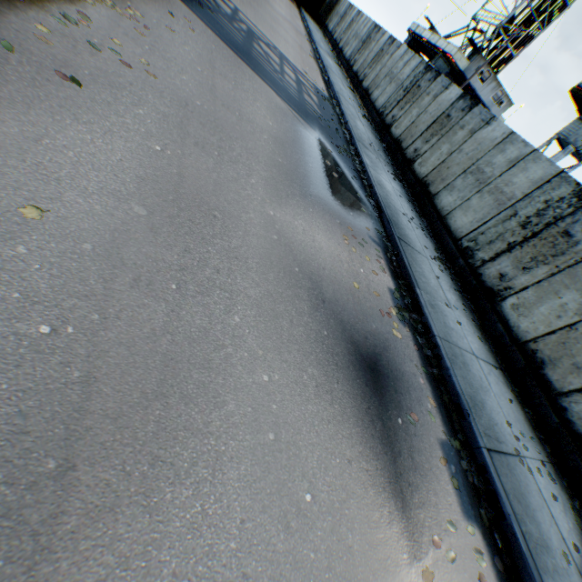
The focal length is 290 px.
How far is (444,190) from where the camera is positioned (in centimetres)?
1035

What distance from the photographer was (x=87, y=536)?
1.52 meters

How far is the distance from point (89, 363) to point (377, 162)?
11597 millimetres

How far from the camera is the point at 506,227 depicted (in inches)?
318

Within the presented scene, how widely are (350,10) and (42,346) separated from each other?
37737 mm

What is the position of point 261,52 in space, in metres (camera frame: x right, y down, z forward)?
(-1.00, -8.09, 9.86)

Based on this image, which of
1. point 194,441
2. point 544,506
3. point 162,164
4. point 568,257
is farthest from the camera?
point 568,257

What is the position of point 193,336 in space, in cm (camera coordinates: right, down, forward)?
(-85, 39, 252)

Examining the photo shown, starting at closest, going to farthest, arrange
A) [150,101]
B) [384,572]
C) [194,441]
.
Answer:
[194,441], [384,572], [150,101]

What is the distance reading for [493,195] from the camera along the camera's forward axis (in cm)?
877

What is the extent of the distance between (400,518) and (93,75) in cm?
606

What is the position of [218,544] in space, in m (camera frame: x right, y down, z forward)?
(-0.46, 1.60, 1.84)

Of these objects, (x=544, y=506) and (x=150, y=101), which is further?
(x=544, y=506)

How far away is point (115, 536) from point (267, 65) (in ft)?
38.4

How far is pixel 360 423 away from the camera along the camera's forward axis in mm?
3215

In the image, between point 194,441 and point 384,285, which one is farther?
point 384,285

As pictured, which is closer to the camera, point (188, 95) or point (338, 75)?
point (188, 95)

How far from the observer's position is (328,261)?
15.7 feet

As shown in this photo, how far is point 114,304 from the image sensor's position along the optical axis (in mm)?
2248

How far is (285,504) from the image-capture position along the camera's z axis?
2.24m

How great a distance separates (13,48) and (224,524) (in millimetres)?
4855

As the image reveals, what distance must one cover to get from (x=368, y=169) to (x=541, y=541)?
30.1 ft

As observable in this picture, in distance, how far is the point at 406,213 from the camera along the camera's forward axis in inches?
362
